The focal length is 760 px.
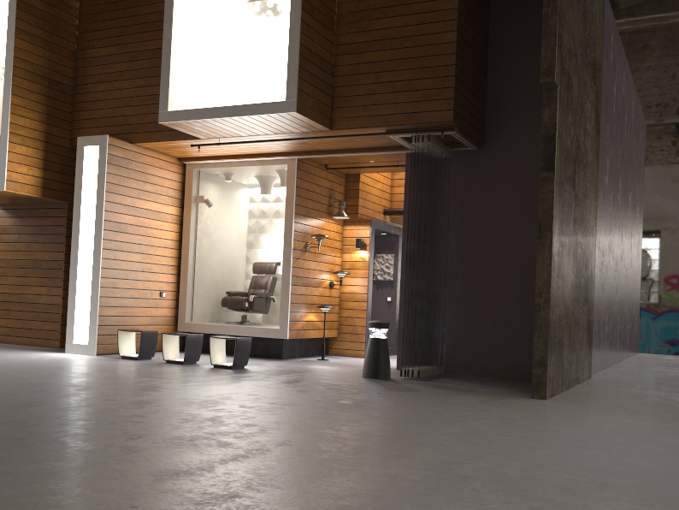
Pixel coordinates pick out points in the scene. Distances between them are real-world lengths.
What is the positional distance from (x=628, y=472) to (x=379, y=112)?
604 cm

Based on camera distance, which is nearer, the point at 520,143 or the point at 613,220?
the point at 520,143

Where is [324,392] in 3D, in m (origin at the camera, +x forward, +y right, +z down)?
(7.40, -0.15, 1.35)

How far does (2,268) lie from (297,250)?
478 cm

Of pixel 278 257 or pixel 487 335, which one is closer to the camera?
pixel 487 335

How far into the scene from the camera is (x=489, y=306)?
32.8ft

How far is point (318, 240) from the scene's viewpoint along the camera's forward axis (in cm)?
1152

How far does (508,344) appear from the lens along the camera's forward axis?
9862mm

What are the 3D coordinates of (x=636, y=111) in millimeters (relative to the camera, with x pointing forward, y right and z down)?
(16662, 6465, -3111)

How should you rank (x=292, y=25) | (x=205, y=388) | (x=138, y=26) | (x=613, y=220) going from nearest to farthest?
(x=205, y=388), (x=292, y=25), (x=138, y=26), (x=613, y=220)

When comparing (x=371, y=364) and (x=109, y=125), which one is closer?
(x=371, y=364)

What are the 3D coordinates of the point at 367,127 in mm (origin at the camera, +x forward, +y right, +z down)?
(9450, 344, -1571)

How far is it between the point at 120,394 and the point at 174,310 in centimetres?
557

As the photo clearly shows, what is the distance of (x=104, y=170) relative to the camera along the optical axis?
10598 mm

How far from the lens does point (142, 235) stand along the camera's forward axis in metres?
11.3

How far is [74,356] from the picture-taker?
1017cm

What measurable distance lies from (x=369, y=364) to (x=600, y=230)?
4753 mm

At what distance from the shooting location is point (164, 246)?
11759mm

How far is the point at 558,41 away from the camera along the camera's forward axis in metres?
7.82

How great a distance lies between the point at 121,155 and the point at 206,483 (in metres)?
8.18

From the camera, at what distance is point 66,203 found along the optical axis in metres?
11.5

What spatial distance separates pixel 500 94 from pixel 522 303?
279 centimetres

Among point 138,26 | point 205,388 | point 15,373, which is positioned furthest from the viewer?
point 138,26
